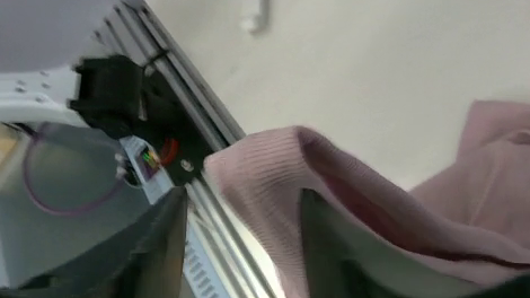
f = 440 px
Measured left/right from the fingertips, the pink garment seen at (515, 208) sits 20.6 centimetres to the right.
The pink garment lies ahead of the gripper tips, along the gripper axis, by 9.1 centimetres.
